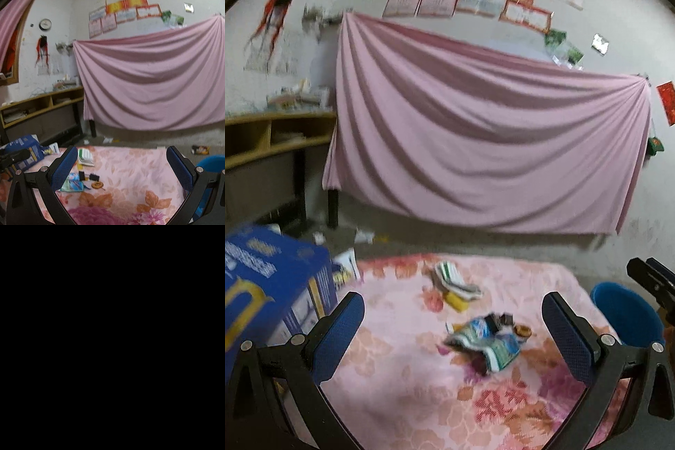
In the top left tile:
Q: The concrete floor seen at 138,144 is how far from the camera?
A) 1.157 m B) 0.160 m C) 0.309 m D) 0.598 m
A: A)
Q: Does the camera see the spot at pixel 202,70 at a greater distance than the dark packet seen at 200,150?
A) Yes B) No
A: B)
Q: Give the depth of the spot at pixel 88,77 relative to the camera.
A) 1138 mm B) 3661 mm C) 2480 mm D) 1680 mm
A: A)
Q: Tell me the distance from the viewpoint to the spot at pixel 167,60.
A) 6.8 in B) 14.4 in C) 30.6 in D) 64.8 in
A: C)
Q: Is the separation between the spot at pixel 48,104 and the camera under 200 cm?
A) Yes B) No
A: A)
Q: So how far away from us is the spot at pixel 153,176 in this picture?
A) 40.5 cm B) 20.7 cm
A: B)
